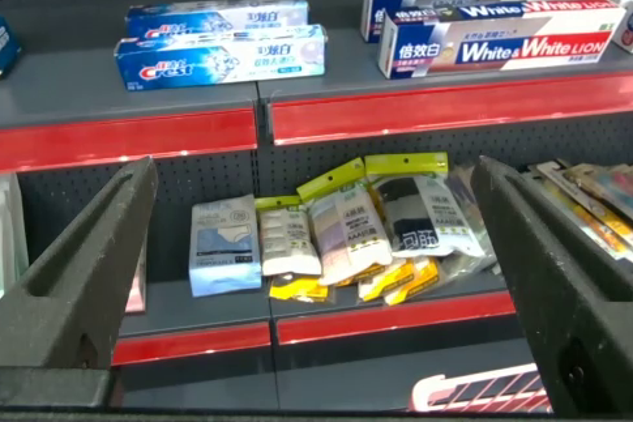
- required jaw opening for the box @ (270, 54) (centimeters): 5
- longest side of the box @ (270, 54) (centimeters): 20
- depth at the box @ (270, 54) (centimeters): 42
